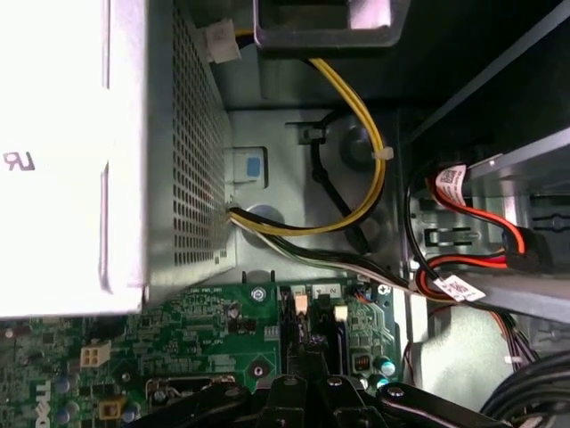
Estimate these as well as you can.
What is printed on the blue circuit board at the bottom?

The board is green, and it reads DELL.

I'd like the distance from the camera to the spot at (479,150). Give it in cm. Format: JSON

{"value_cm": 14.7}

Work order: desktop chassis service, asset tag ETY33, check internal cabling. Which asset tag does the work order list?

ETY33

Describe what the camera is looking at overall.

The view is into an open desktop computer case with a metal box that has a perforated side on the left. Bundles of colored cables run across the bare metal in the middle and along the right side. A green circuit board lies along the bottom, with a dark gripper in front of it.

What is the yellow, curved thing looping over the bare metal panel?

It is a bundle of yellow wires.

